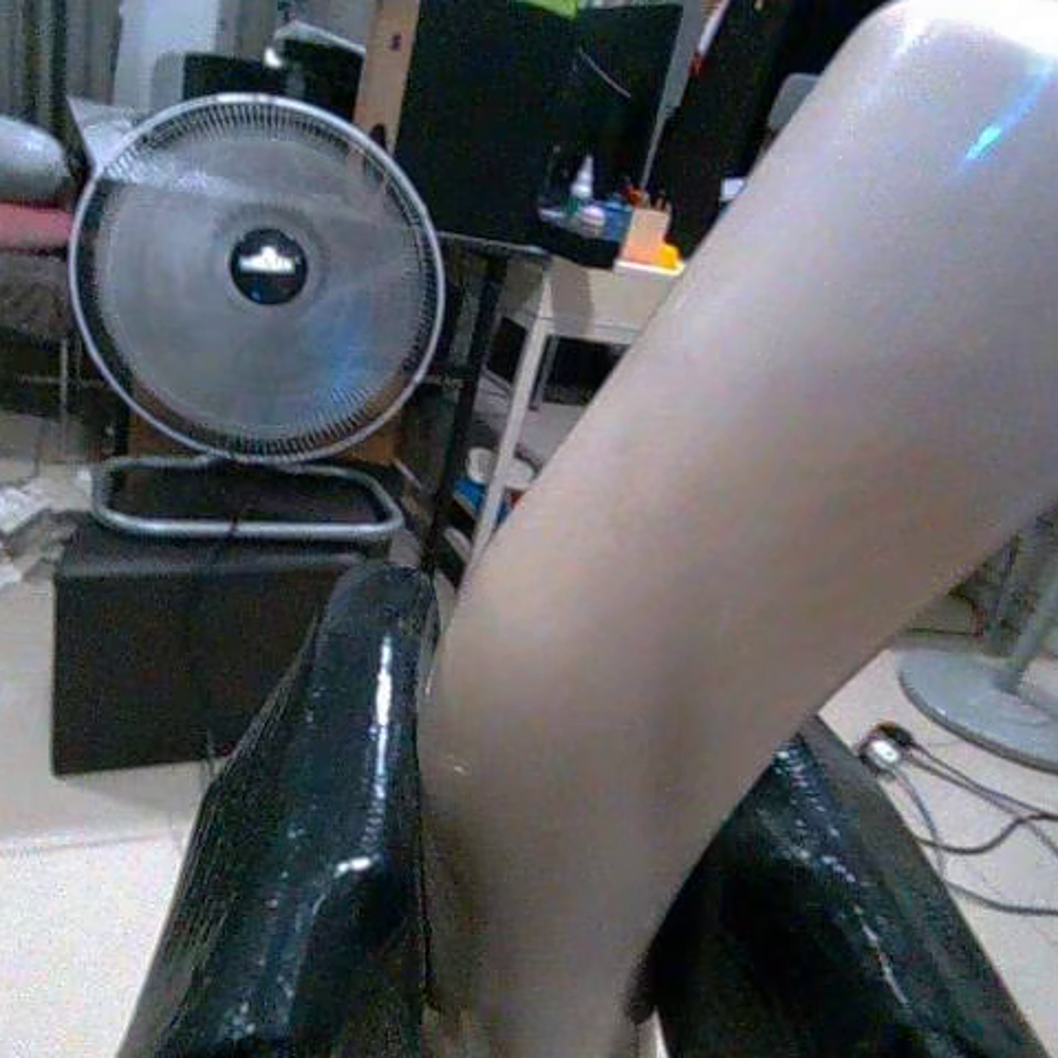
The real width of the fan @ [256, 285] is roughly 39.8 cm.
